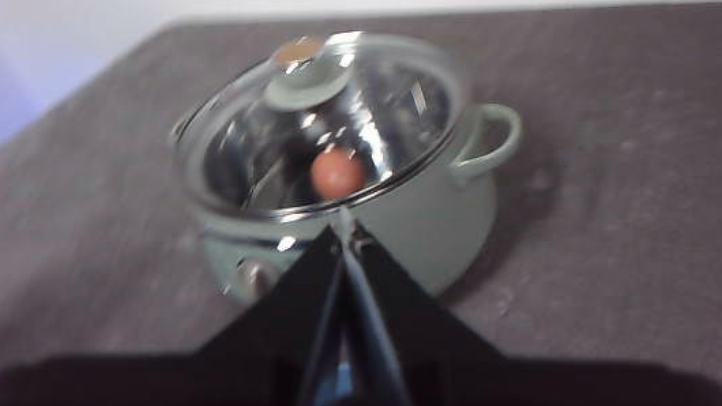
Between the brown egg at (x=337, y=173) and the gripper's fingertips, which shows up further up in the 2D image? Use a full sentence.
The brown egg at (x=337, y=173) is further up in the 2D image.

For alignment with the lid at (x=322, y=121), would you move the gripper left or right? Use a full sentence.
The lid at (x=322, y=121) lies to the gripper's left.

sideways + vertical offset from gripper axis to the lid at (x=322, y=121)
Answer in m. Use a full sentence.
The alignment correction needed for the lid at (x=322, y=121) in the gripper frame is 0.021 meters left and 0.133 meters down.

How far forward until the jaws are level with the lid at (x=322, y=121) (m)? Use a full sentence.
In the gripper's forward direction, the gap from the tips to the lid at (x=322, y=121) measures 0.407 meters.

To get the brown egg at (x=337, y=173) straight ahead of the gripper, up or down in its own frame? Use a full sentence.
In the end effector's frame, the vertical direction toward the brown egg at (x=337, y=173) is down.

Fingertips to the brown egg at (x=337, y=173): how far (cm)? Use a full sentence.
The gap between the jaw tips and the brown egg at (x=337, y=173) is about 36.4 centimeters.

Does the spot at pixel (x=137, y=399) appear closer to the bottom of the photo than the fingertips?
Yes.

